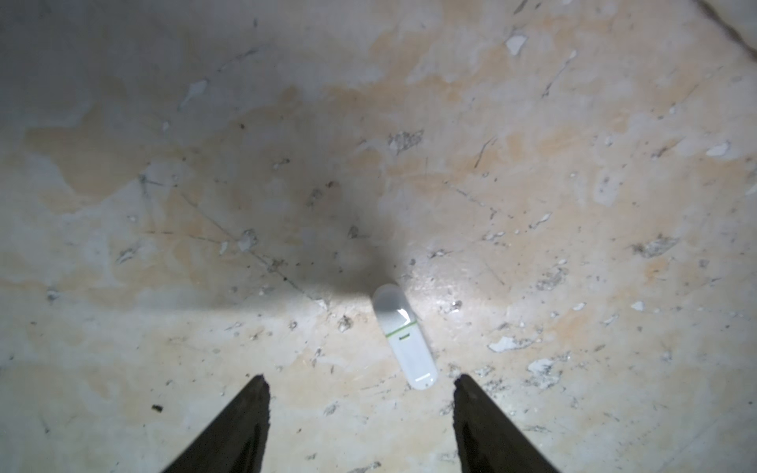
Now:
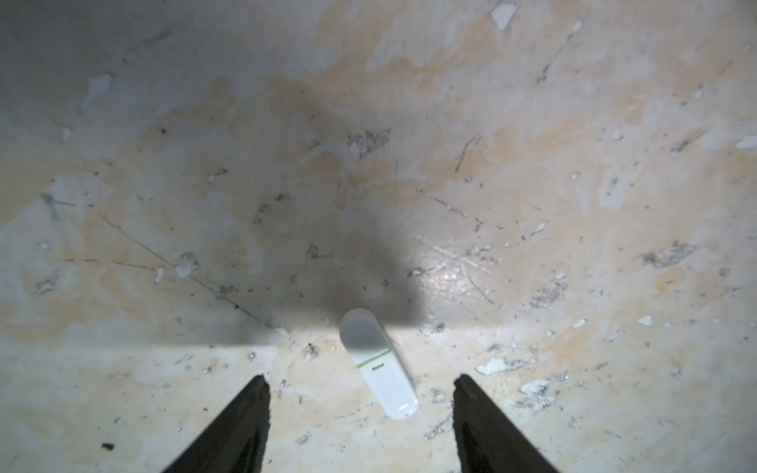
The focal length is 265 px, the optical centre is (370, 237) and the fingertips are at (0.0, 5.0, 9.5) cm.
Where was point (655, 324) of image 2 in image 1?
[646, 310]
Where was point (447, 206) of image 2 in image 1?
[467, 197]
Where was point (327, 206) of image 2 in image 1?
[368, 193]
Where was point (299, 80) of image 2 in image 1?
[354, 89]
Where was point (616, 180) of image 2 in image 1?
[608, 179]
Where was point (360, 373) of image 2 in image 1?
[388, 343]
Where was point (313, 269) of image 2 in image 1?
[352, 247]
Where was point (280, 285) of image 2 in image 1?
[323, 260]
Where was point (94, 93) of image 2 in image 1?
[192, 95]
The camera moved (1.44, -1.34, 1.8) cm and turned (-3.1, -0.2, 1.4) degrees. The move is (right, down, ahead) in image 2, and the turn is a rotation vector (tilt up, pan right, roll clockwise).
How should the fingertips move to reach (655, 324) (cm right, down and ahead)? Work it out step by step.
Same point in image 1: (646, 310)
Lens distortion: small
With the camera's turn undone = (646, 310) rotated by (3.1, 0.2, -1.4) degrees = (646, 288)
Parallax in y = 288 − 324 = -36 px
Pixels from centre = 288 − 237 = 51 px
Depth = (focal length × move down − pixels from centre × move ahead) ÷ parallax = (265 × (-1.34) − 51 × 1.8) ÷ (-36) = (-355.1 − 91.8) ÷ (-36) = -446.9 ÷ (-36) = 12.4 cm
Right of the camera ≈ 13.4 cm
Down from the camera ≈ 3.8 cm
From the fingertips = (right, down, depth) − fingertips = (13.4, 3.8, 12.4) − (0.0, 5.0, 9.5) = (13.4, -1.2, 2.9) cm
If I closed now, would that point be between the fingertips? no
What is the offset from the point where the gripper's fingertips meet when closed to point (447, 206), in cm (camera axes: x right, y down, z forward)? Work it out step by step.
Same point in image 1: (467, 197)
Lens distortion: small
With the camera's turn undone = (467, 197) rotated by (3.1, 0.2, -1.4) degrees = (468, 180)
Parallax in y = 180 − 206 = -26 px
Pixels from centre = 180 − 237 = -57 px
Depth = (focal length × move down − pixels from centre × move ahead) ÷ parallax = (265 × (-1.34) − (-57) × 1.8) ÷ (-26) = (-355.1 − (-102.6)) ÷ (-26) = -252.5 ÷ (-26) = 9.7 cm
Right of the camera = (x − centre x) × depth ÷ focal length = (447 − 370) × 9.7 ÷ 265 = 2.8 cm
Down from the camera = (y − centre y) × depth ÷ focal length = (206 − 237) × 9.7 ÷ 265 = -1.1 cm
From the fingertips = (right, down, depth) − fingertips = (2.8, -1.1, 9.7) − (0.0, 5.0, 9.5) = (2.8, -6.1, 0.2) cm
If I closed now, would that point be between the fingertips? no
